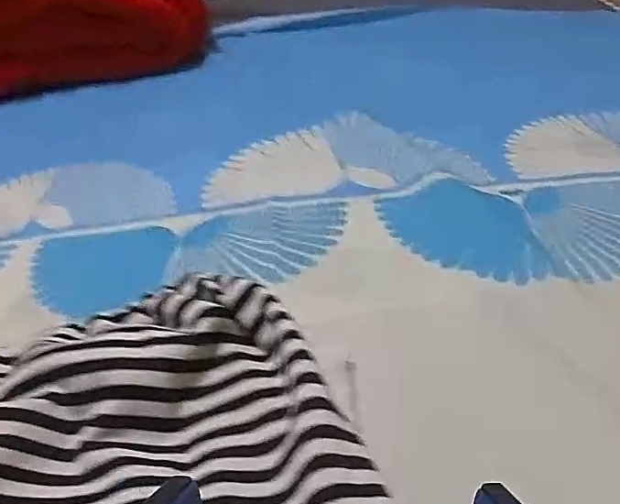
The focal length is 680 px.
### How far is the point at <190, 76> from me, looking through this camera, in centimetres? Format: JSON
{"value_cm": 94.0}

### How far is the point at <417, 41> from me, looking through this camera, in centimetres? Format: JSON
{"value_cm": 99.2}

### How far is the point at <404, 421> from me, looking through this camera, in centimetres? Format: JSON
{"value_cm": 36.9}

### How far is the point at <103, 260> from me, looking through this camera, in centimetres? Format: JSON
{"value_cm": 54.9}

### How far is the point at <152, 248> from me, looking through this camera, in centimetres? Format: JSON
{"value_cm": 55.7}

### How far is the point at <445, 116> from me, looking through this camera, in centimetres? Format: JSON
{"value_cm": 74.1}

